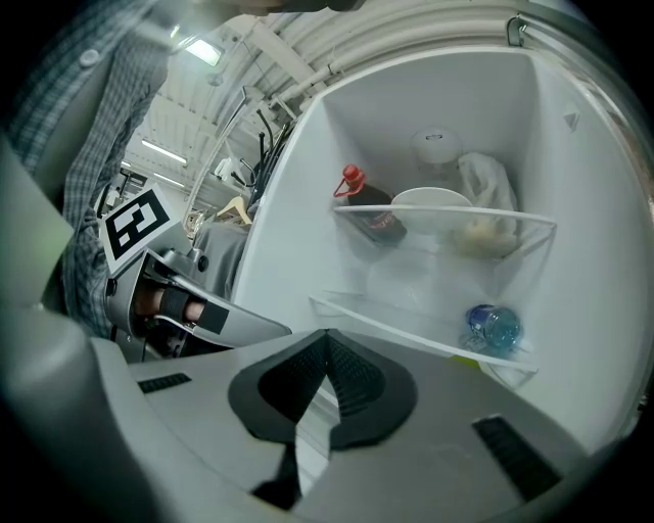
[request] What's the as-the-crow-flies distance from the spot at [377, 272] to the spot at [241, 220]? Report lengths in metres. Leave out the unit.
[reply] 0.591
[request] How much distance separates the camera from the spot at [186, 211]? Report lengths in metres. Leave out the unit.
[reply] 0.705
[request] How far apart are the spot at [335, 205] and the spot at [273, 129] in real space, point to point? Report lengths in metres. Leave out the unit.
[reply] 1.782
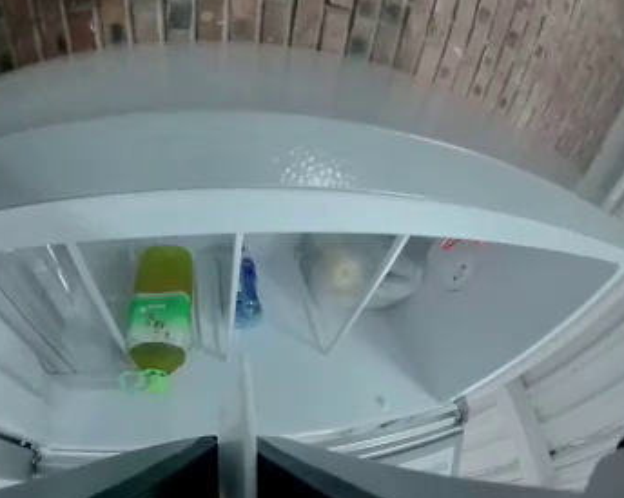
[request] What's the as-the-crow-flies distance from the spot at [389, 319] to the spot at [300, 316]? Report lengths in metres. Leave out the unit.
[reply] 0.212
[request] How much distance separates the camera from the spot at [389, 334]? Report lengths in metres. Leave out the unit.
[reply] 0.606
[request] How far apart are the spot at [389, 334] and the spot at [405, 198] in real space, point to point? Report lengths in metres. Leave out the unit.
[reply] 0.568
